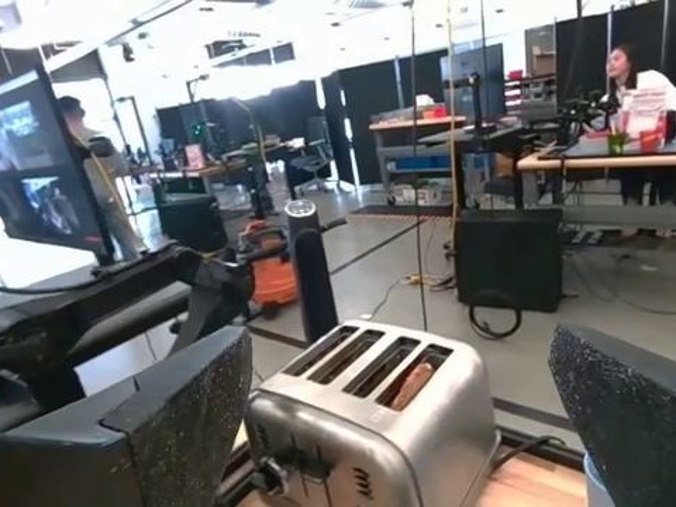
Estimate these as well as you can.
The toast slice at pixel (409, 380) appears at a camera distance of 0.52 m.
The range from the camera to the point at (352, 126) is 5.43 m.
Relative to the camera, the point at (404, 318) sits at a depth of 2.99 m.
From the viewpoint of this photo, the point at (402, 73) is 4.97 m away.
